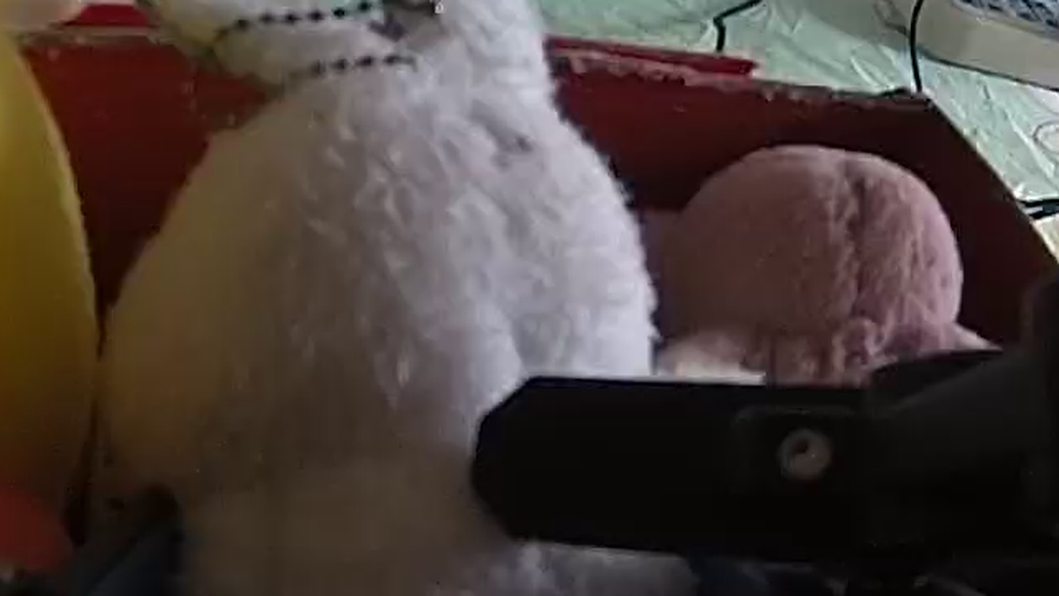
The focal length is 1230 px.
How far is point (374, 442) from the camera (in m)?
0.129
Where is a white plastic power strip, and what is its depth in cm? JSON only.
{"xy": [995, 18], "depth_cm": 61.5}
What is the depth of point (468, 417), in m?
0.129
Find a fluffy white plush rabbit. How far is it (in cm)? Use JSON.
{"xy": [401, 242], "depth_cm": 13.4}
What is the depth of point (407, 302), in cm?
13.2
